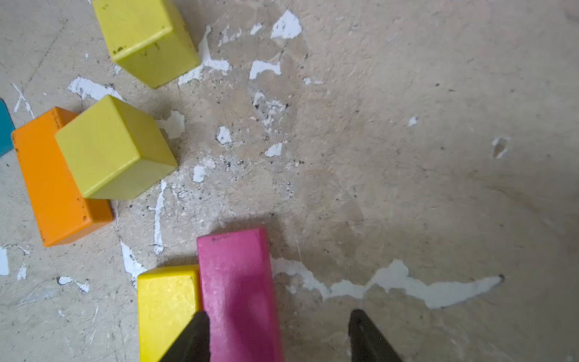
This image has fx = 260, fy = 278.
<question>What's the range from the camera to the spot at pixel 413,16?</question>
<answer>5.0in</answer>
<question>Based on this photo, what's the distance between the yellow-green wooden cube at 112,143 and the yellow painted wooden brick at 166,309?</question>
<answer>2.7in</answer>
<question>Let me know the depth of the worn grey table at 430,148.</question>
<answer>4.8in</answer>
<question>Find the distance between the worn grey table at 430,148 and the orange wooden brick at 55,195.</question>
<answer>6.9in</answer>
<question>Camera-to-orange wooden brick at 55,195 range?</question>
<answer>4.7in</answer>
<question>What's the distance from my viewpoint to the spot at pixel 24,324?</question>
<answer>5.2in</answer>
<question>Can you estimate how far the spot at pixel 63,200 is from the magenta painted wooden brick at 241,309?</question>
<answer>3.8in</answer>
